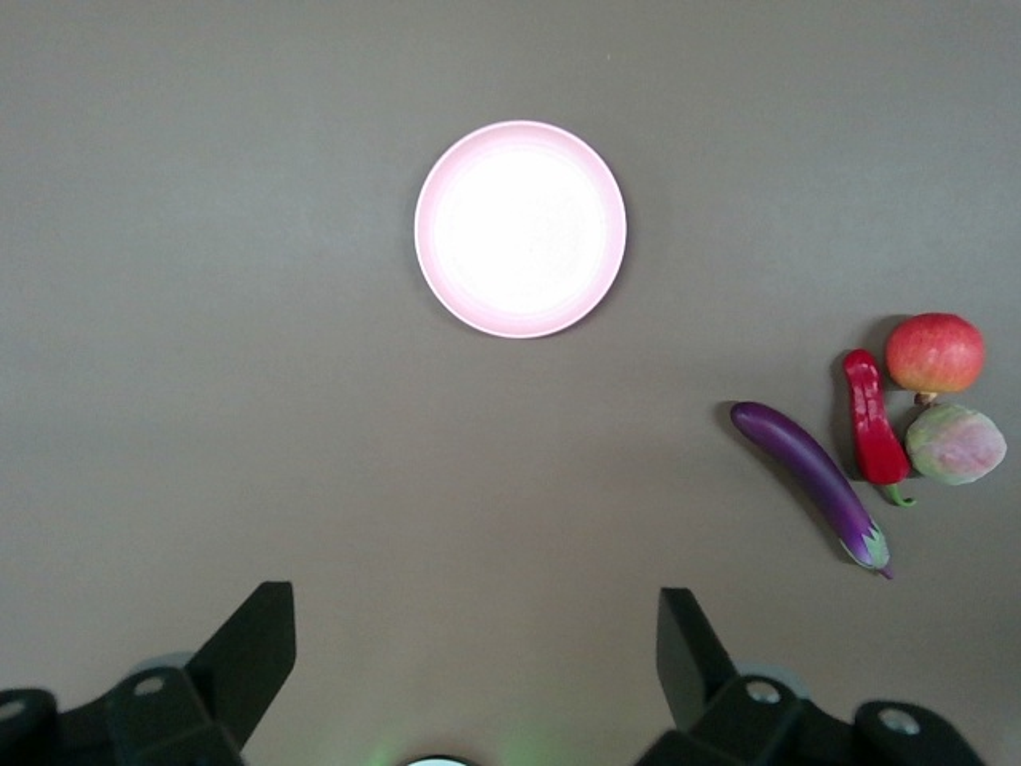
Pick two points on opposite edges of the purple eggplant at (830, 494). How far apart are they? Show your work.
True span ≈ 21.1 cm
Edge pixels: (748, 402), (888, 560)
Span in pixels = √((888 − 748)² + (560 − 402)²) = 211 px
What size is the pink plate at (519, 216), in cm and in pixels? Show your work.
True span ≈ 19.9 cm
Edge pixels: (520, 122), (520, 337)
Span in pixels = 337 − 122 = 215 px
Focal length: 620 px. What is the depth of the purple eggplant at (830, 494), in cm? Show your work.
Distance = focal length × true span ÷ span in pixels = 620 × 21.1 ÷ 211 = 62.0 cm
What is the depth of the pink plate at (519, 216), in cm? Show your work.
Distance = focal length × true span ÷ span in pixels = 620 × 19.9 ÷ 215 = 57.4 cm
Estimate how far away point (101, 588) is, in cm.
68.5
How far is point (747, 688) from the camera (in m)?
0.106
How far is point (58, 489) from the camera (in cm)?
66.7
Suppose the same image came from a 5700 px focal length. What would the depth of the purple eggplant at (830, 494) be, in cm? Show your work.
Distance = focal length × true span ÷ span in pixels = 5700 × 21.1 ÷ 211 = 570.0 cm
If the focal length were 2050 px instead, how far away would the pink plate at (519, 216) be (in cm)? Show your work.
Distance = focal length × true span ÷ span in pixels = 2050 × 19.9 ÷ 215 = 189.7 cm
